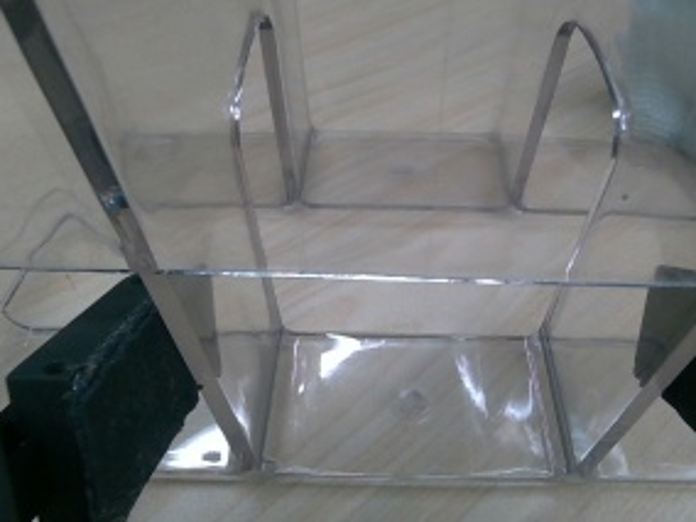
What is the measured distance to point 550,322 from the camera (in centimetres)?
16.3

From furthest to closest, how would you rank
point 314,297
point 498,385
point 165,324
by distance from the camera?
point 314,297 → point 498,385 → point 165,324

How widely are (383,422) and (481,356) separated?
37 millimetres

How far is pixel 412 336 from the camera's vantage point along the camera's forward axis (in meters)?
0.16

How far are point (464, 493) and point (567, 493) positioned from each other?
26mm

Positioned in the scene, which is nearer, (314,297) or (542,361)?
(542,361)

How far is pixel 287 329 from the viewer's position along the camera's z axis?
0.17 m

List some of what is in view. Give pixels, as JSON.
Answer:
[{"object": "organizer", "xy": [400, 261]}]

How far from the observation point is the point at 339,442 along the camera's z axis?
0.14m

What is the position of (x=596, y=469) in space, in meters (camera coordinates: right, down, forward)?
(0.063, 0.053, 0.131)

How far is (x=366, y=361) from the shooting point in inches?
6.21

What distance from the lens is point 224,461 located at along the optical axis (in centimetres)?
13.9

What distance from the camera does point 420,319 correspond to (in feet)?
0.55

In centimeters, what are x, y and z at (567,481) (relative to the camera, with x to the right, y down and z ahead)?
(5.6, 5.6, 13.3)

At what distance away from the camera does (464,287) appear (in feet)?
0.58

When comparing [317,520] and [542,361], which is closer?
[317,520]

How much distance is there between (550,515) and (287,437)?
2.70 inches

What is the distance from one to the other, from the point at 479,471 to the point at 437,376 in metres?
0.03
